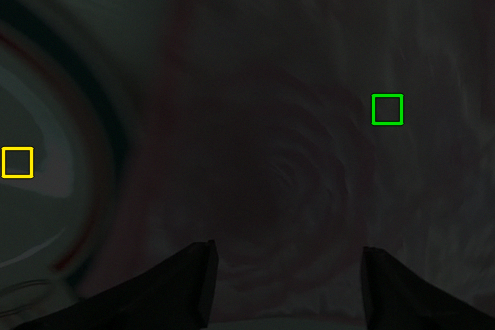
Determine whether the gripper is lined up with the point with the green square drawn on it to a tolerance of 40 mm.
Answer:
No.
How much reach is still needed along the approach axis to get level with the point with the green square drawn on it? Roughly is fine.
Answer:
127 mm.
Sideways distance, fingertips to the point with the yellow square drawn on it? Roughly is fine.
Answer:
Around 142 mm to the left.
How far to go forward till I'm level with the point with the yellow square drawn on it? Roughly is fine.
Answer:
69 mm forward.
